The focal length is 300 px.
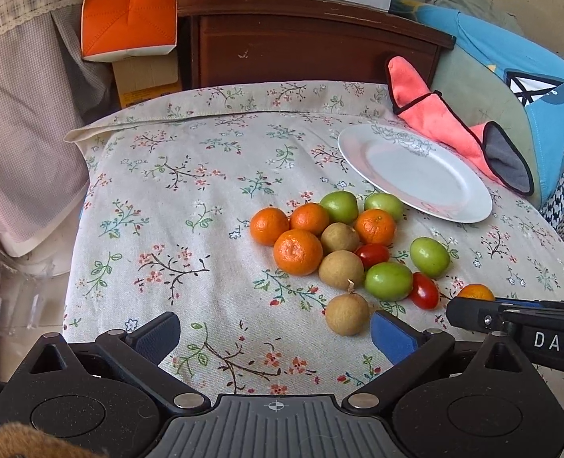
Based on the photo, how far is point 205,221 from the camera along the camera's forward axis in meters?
0.241

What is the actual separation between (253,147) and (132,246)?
0.177 meters

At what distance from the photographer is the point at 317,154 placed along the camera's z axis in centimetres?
33.3

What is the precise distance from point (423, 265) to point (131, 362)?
210 millimetres

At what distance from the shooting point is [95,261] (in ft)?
0.669

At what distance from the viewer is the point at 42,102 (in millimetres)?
337

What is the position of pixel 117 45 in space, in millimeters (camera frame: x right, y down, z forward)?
(-268, -307, 367)

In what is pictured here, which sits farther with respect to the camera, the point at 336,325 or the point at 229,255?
the point at 229,255

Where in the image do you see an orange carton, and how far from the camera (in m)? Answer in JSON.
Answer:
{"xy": [129, 9], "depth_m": 0.347}

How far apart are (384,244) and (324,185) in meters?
0.092

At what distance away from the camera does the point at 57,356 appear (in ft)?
0.224

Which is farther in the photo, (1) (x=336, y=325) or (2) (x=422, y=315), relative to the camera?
(2) (x=422, y=315)

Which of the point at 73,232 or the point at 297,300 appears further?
the point at 73,232

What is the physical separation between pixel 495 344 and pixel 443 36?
571 mm

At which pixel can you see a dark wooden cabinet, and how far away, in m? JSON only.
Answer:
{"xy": [309, 42], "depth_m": 0.394}

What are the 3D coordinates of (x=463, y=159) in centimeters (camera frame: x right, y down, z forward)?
(29.4, -11.6, 41.1)

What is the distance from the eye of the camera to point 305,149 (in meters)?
0.339

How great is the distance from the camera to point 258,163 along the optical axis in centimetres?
31.2

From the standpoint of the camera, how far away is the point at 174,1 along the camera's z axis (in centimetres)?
36.4
